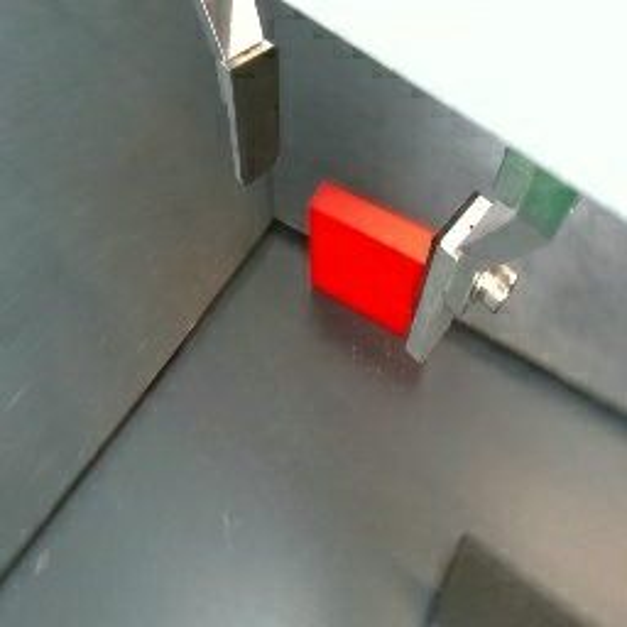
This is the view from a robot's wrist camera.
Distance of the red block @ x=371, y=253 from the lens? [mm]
260
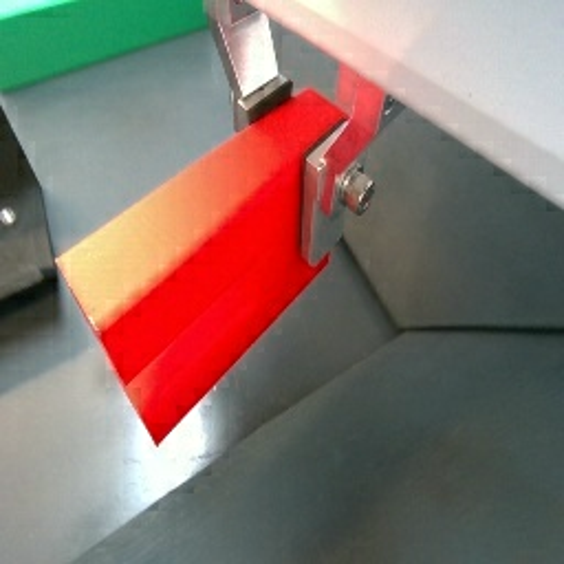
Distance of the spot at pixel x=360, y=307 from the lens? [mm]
258
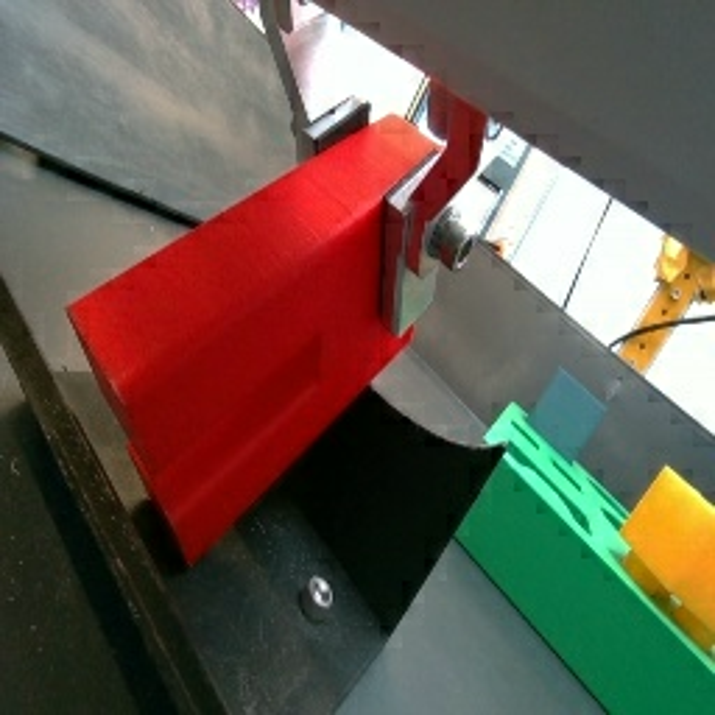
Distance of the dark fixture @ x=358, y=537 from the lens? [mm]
165
